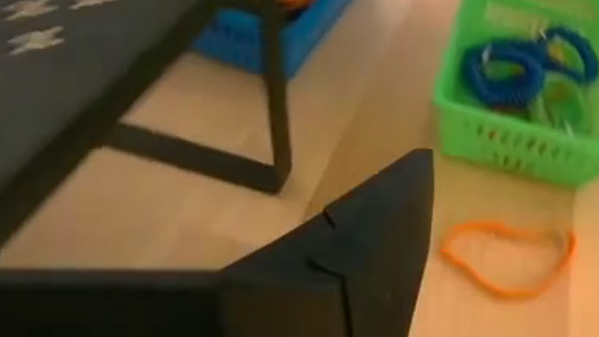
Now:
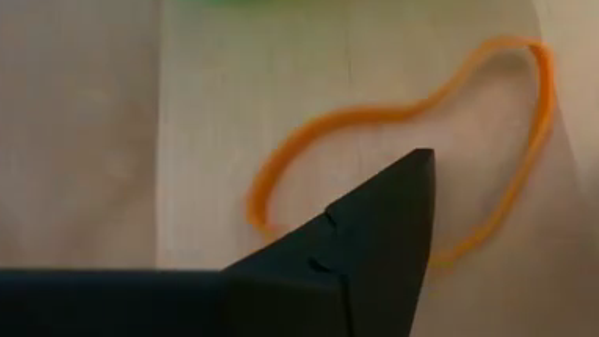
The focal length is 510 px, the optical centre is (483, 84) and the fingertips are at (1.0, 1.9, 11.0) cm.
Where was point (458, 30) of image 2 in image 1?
[540, 212]
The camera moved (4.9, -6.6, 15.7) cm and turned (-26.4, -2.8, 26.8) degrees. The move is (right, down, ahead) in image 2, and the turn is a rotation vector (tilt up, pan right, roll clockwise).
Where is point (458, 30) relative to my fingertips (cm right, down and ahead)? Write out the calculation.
Same point in image 1: (540, 212)
Lens distortion: small
Without the rotation = (540, 212) rotated by (26.4, 2.8, -26.8) degrees = (562, -65)
Disparity in x = 562 - 458 = 104 px
Pixels from centre = 562 - 483 = 79 px
Depth = (focal length * move right - pixels from centre * move ahead) / disparity = (510 * 4.9 - 79 * 15.7) / 104 = (2499 - 1240.3) / 104 = 1258.7 / 104 = 12.1 cm
Right of the camera = (x - centre x) * depth / focal length = (458 - 483) * 12.1 / 510 = -0.6 cm
Down from the camera = (y - centre y) * depth / focal length = (30 - 84) * 12.1 / 510 = -1.3 cm
From the fingertips = (right, down, depth) - fingertips = (-0.6, -1.3, 12.1) - (1.0, 1.9, 11.0) = (-1.6, -3.2, 1.1) cm
If I closed now, would that point be between the fingertips? no
